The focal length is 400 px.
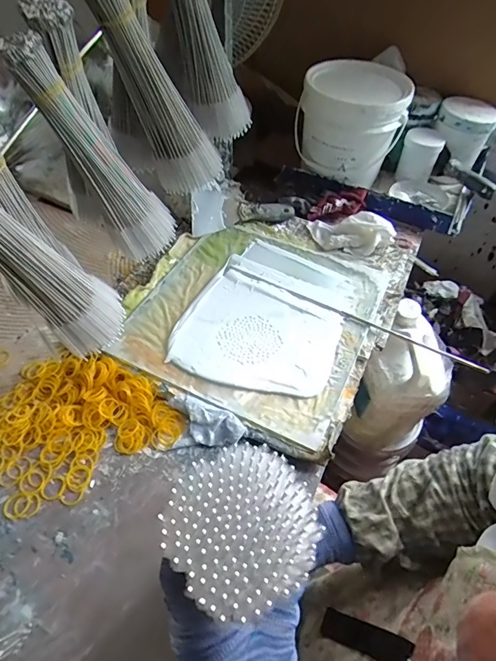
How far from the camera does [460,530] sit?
0.375 meters

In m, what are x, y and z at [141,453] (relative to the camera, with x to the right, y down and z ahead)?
(-0.137, 0.158, 0.512)

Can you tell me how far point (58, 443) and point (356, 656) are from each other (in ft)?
1.315

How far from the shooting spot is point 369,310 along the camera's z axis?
642 mm

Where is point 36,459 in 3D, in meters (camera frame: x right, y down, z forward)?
(-0.266, 0.163, 0.503)

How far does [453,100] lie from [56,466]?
90.3 centimetres

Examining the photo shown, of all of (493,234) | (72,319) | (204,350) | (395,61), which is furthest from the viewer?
(493,234)

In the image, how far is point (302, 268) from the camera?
2.290 ft

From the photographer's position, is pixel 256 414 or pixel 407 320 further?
pixel 407 320

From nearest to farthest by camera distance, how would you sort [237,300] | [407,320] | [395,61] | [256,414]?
[256,414], [237,300], [407,320], [395,61]

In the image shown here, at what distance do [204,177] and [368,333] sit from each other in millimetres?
337

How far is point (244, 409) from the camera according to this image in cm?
52.5

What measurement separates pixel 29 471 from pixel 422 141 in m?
0.860

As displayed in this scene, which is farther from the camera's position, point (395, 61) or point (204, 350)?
point (395, 61)

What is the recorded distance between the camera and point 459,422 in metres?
0.972

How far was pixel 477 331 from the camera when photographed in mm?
1005

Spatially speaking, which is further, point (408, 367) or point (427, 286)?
point (427, 286)

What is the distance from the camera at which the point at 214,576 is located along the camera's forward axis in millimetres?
214

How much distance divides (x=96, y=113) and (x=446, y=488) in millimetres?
548

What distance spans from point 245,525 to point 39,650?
0.329 m

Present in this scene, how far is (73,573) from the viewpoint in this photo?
431mm

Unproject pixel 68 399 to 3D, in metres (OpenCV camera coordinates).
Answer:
(-0.246, 0.094, 0.548)

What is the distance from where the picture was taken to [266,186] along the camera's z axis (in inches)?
35.64
